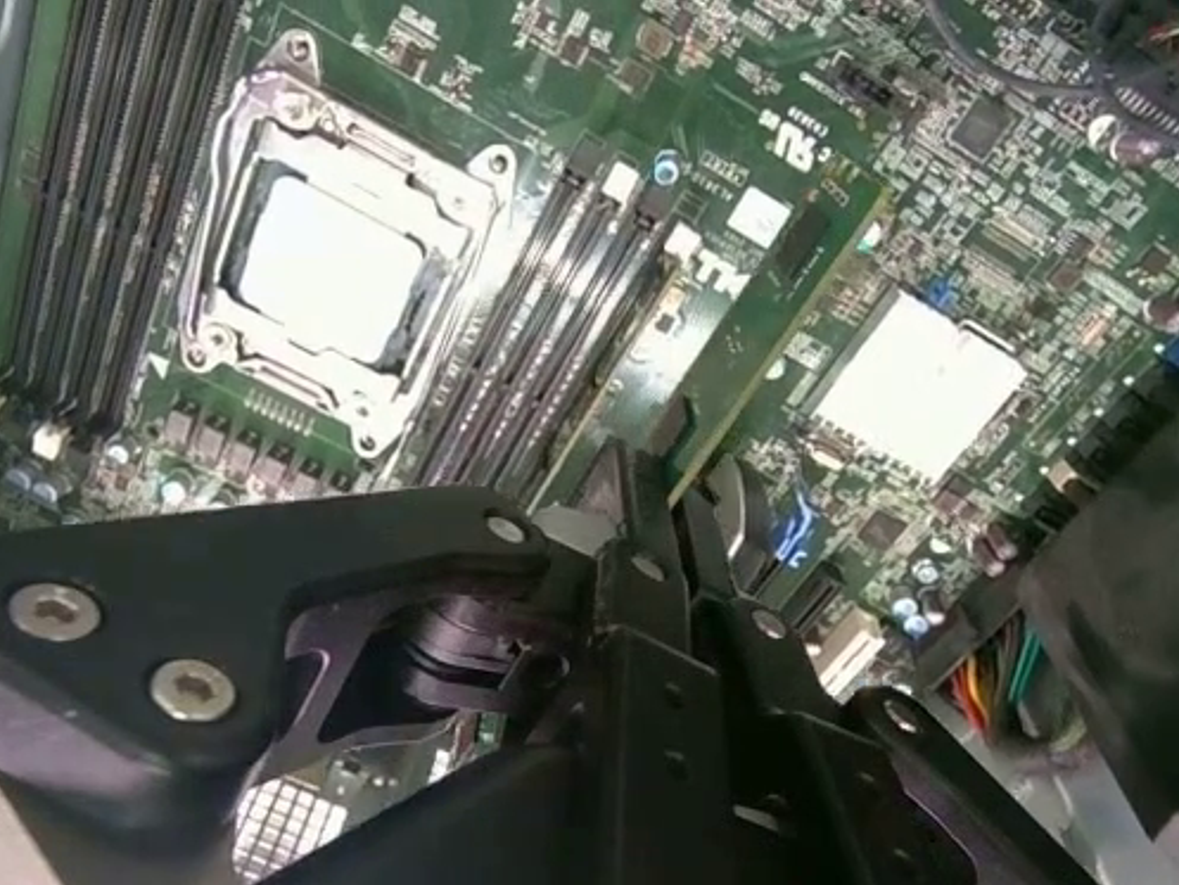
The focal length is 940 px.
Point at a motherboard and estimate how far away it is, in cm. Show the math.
Pixel: (333, 243)
Opposite edges: (4, 191), (1130, 387)
Size in pixels = sqrt((1130 - 4)^2 + (387 - 191)^2) = 1143 px
Actual size ≈ 32.1 cm
Distance = focal length * actual size / size in pixels = 940 * 32.1 / 1143 = 26.4 cm
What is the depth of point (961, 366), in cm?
25.7
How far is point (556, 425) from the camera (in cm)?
28.5
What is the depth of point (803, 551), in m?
0.304
